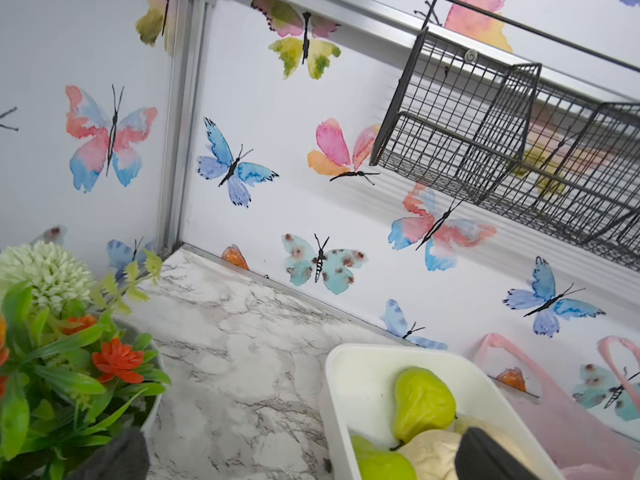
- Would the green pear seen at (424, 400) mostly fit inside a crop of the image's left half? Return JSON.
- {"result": "no"}
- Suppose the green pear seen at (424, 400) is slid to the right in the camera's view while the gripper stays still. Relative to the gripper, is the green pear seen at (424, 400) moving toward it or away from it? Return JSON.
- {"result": "away from it"}
